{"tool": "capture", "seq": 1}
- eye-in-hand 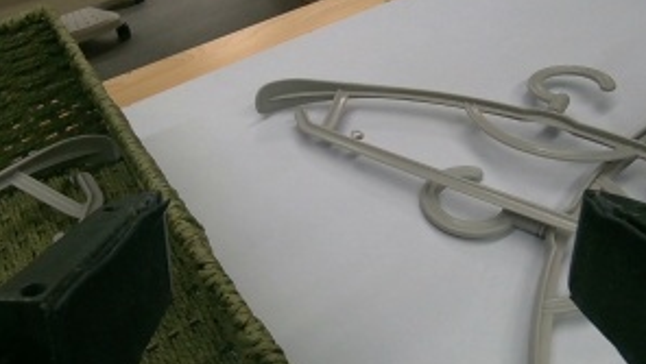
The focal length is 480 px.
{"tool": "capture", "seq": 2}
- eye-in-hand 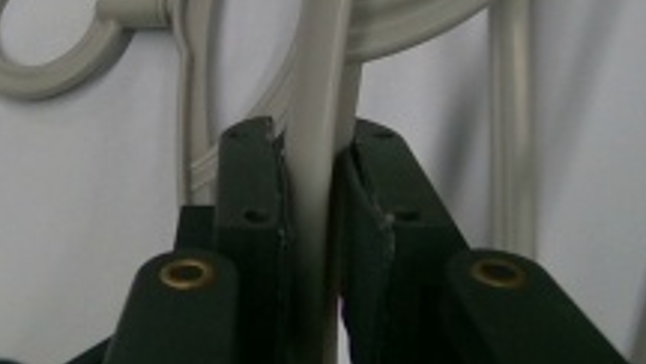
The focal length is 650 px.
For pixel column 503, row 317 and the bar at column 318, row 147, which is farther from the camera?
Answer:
The bar at column 318, row 147
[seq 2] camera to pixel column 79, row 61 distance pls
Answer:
20.8cm
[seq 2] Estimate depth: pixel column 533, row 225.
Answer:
18.6cm
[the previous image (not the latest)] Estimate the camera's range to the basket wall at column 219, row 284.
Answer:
14.0cm
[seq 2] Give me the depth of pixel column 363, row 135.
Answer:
10.6cm
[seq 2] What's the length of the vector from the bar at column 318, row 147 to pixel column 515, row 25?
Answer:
12.7cm
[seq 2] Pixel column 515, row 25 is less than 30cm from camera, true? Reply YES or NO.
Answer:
YES
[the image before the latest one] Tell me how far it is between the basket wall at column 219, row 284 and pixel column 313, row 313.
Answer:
13.4cm
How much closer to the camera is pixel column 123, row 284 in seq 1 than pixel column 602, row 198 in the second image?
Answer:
10.8cm
